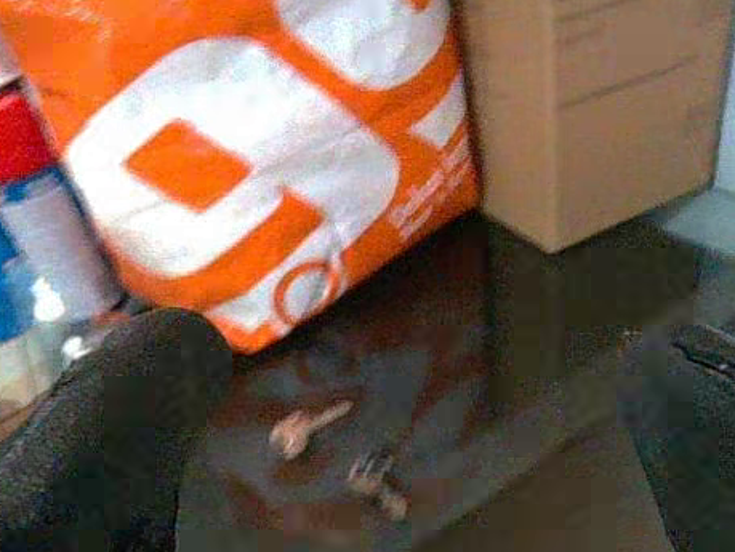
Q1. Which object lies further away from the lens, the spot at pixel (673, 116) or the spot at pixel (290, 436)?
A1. spot at pixel (673, 116)

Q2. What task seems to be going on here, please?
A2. Possibly picking up small items from a dark surface.

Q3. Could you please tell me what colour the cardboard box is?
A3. The cardboard box is light brown.

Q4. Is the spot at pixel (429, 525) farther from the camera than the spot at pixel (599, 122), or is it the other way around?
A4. spot at pixel (599, 122)

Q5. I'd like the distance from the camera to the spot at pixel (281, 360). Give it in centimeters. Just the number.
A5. 46.8

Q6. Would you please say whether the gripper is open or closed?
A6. It looks open.

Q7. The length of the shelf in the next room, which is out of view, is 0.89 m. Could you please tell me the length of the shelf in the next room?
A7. The shelf in the next room is 0.89 m long.

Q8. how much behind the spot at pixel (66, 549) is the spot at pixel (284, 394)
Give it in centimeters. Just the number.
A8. 37.9

